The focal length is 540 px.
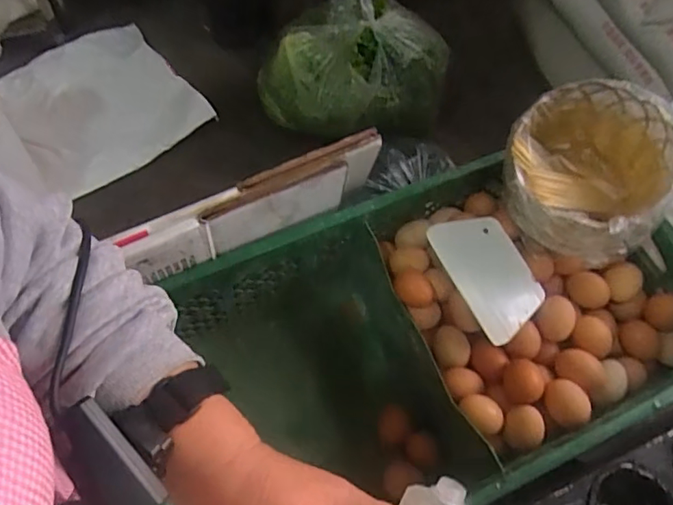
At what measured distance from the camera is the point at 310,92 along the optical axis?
1404 millimetres

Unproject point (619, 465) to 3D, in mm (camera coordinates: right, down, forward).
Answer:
(249, 188, 491)

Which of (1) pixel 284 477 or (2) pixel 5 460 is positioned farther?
(1) pixel 284 477

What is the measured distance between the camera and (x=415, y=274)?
64.2 centimetres

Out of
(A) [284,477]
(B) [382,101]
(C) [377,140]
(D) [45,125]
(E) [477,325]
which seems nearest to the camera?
(A) [284,477]

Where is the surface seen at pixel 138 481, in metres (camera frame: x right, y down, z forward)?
(-0.103, 0.119, 0.272)

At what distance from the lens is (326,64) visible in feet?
4.405

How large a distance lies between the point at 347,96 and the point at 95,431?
1148 millimetres

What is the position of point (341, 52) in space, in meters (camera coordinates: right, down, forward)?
(0.009, -0.494, 1.344)

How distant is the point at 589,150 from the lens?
2.209 feet

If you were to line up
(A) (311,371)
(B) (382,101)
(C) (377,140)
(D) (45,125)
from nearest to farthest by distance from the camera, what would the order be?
(C) (377,140) → (A) (311,371) → (B) (382,101) → (D) (45,125)

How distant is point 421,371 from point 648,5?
4.697 ft

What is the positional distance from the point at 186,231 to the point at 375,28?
1035 millimetres

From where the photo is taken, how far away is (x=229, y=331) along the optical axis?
718 millimetres

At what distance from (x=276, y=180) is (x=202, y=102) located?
104.7 cm

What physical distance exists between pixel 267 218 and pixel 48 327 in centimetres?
30.1

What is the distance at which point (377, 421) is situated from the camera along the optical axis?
0.692 meters

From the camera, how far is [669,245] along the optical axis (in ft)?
2.147

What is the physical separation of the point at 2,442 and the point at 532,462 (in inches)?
18.94

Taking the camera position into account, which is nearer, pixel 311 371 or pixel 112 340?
pixel 112 340

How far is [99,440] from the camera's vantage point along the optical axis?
0.274 metres

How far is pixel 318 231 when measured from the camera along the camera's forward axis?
0.618 metres

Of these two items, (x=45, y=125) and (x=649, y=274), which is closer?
(x=649, y=274)
